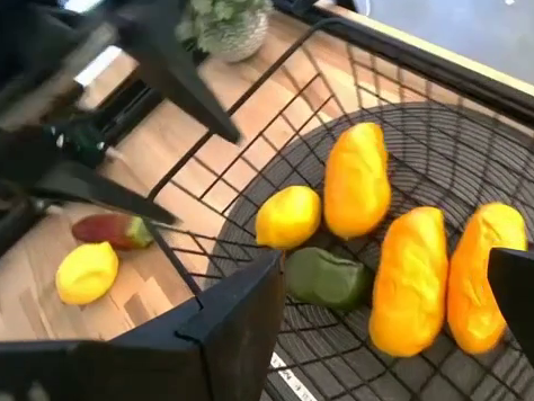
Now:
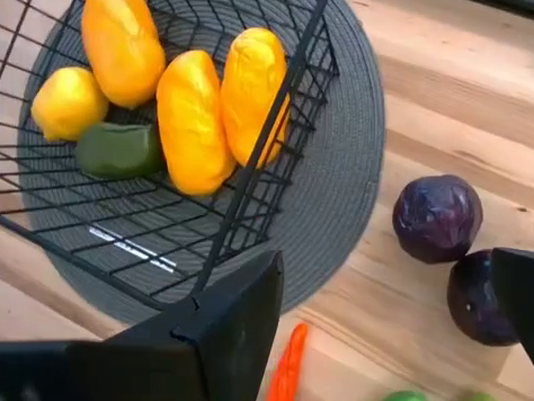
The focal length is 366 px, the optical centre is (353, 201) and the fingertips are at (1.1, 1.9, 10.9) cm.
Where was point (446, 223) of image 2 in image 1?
out of view
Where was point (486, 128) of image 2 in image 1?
out of view
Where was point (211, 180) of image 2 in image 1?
[414, 347]
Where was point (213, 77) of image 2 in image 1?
[444, 240]
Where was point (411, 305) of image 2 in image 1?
out of view
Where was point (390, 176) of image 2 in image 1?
out of view
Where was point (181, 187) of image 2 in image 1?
[377, 341]
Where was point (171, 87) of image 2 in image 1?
[403, 238]
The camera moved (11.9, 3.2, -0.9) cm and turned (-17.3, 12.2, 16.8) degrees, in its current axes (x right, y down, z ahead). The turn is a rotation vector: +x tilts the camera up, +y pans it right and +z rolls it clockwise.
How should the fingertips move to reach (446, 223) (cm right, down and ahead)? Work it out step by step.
Same point in image 1: out of view, so can't triangulate
Estimated depth ≈ 24.7 cm
Right of the camera = (x − centre x) × depth ÷ focal length = (446 − 353) × 24.7 ÷ 366 = 6.3 cm
Down from the camera = (y − centre y) × depth ÷ focal length = (223 − 201) × 24.7 ÷ 366 = 1.5 cm
Offset = (right, down, depth) − fingertips = (6.3, 1.5, 24.7) − (1.1, 1.9, 10.9) = (5.2, -0.4, 13.8) cm
Would closing now pinch that exact spot? no
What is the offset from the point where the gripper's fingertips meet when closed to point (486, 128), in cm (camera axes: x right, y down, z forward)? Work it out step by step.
Same point in image 1: out of view, so can't triangulate
Estimated depth ≈ 29.9 cm
Right of the camera = (x − centre x) × depth ÷ focal length = (486 − 353) × 29.9 ÷ 366 = 10.9 cm
Down from the camera = (y − centre y) × depth ÷ focal length = (128 − 201) × 29.9 ÷ 366 = -6.0 cm
Offset = (right, down, depth) − fingertips = (10.9, -6.0, 29.9) − (1.1, 1.9, 10.9) = (9.8, -7.9, 19.0) cm
Would closing now pinch that exact spot? no
